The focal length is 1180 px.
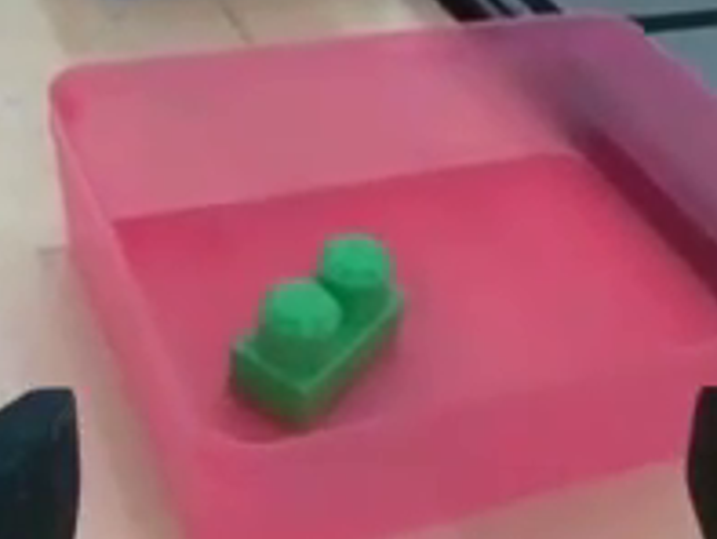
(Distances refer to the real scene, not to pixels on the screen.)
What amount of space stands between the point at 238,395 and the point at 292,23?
0.245 metres

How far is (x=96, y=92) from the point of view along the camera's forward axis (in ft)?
1.318

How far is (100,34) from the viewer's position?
1.766 feet

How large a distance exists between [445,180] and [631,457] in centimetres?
15.4

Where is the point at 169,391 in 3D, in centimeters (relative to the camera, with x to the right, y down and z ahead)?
(-5.0, 3.1, 30.5)

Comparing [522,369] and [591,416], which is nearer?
[591,416]

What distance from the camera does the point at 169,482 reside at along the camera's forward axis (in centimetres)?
34.7

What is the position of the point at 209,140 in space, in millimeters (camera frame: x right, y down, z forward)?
(-56, -48, 436)

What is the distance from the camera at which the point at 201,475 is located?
304 millimetres

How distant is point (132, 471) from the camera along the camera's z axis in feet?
1.162

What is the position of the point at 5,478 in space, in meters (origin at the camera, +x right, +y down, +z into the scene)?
(-0.025, 0.015, 0.084)

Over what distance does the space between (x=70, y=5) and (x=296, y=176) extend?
6.66 inches

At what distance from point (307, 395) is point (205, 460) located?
0.258 ft

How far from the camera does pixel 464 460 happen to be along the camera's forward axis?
0.332m

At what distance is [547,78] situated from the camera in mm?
493

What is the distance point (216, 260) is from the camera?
1.419 feet

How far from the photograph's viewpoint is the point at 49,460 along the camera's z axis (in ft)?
0.306

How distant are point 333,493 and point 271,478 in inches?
0.93

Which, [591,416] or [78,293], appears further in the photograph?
[78,293]

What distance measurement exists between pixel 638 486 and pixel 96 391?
0.575 ft
